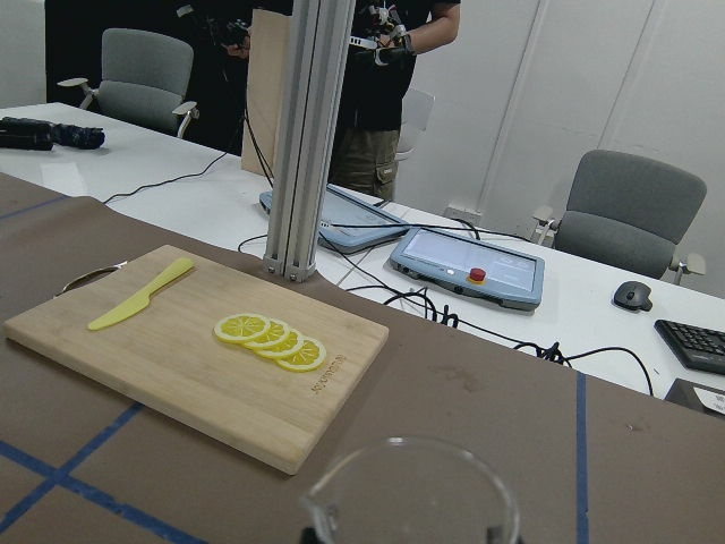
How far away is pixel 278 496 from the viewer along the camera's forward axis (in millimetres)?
416

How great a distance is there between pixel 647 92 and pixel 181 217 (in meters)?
1.986

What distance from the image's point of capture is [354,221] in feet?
3.741

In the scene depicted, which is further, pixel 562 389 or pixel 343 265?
pixel 343 265

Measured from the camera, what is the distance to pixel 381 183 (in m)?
1.730

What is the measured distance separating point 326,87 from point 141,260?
316mm

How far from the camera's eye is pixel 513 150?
2.416 metres

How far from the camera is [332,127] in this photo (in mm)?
623

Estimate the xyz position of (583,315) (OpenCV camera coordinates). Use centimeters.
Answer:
(42.6, 8.8, 101.3)

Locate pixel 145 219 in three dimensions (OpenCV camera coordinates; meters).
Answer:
(-0.435, -0.102, 1.044)

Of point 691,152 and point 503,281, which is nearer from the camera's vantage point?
point 503,281

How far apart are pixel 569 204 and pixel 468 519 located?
199.1cm

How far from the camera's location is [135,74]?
2.552 m

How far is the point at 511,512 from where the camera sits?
0.901ft

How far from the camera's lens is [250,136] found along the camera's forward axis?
1.350 m

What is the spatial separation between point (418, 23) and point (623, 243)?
1085 millimetres

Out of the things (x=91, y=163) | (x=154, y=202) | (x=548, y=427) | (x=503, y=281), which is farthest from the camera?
(x=91, y=163)

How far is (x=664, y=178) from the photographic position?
1875 millimetres

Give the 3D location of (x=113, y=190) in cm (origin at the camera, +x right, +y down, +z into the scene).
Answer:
(-53.9, -17.1, 112.9)

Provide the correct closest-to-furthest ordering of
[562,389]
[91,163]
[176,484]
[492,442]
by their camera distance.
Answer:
[176,484]
[492,442]
[562,389]
[91,163]

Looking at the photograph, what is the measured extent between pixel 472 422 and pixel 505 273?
0.558 meters

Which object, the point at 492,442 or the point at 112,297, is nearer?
the point at 492,442

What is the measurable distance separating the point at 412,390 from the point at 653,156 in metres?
2.156
